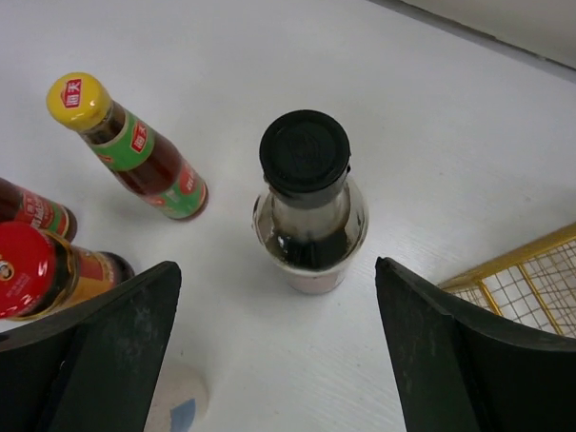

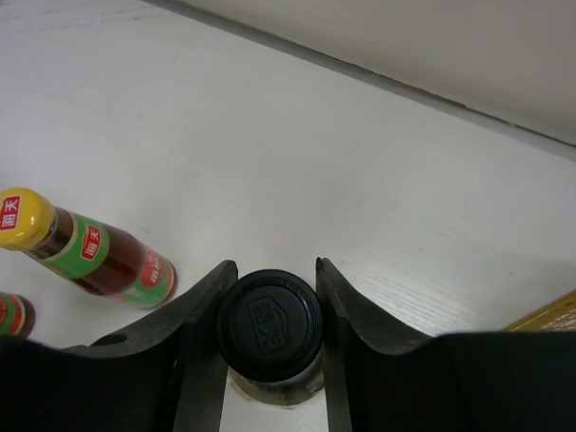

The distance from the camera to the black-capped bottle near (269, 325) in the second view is 11 cm.
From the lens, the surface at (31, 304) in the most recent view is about 37 cm away.
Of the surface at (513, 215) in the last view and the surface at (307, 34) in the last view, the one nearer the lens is the surface at (513, 215) in the last view.
